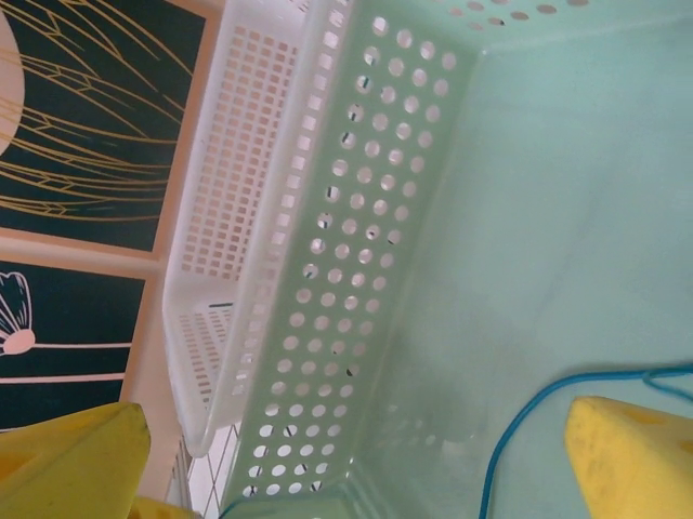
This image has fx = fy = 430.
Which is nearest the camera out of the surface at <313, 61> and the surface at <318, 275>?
the surface at <313, 61>
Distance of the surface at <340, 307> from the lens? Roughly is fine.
255 mm
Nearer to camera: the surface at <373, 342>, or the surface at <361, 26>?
the surface at <361, 26>
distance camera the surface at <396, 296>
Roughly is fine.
269 mm
